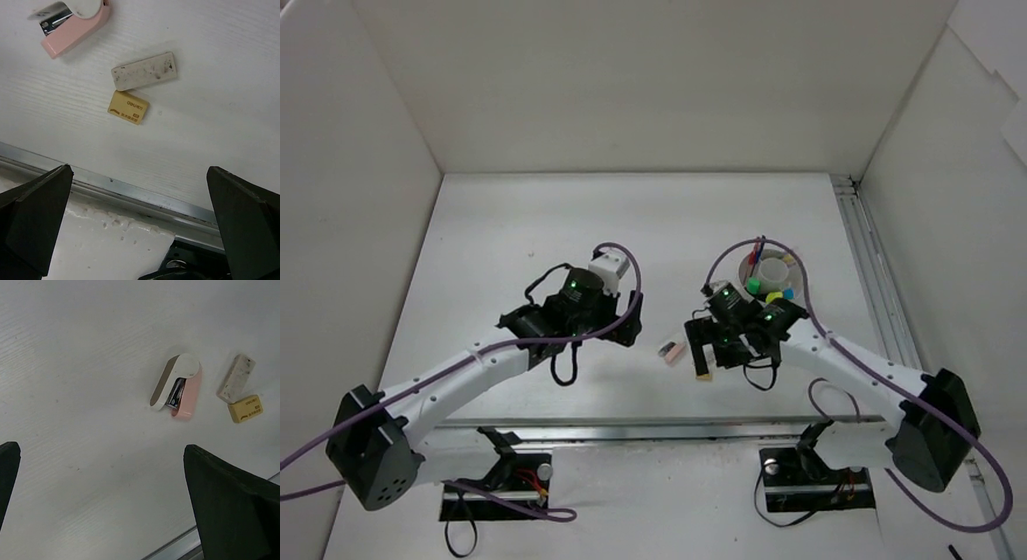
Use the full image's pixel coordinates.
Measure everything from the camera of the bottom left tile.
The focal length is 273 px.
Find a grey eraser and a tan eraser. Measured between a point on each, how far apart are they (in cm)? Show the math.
Grey eraser: pixel (236, 377), depth ≈ 29.7 cm
Tan eraser: pixel (245, 408), depth ≈ 29.8 cm
Offset across the image ≈ 3.5 cm
Depth offset = 29.8 − 29.7 = 0.1 cm
Straight-line distance = √(offset across the image² + depth offset²) = √(3.5² + 0.1²) = 3.5 cm
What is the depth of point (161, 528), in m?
0.30
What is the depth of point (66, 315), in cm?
27.6
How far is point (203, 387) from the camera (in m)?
0.30
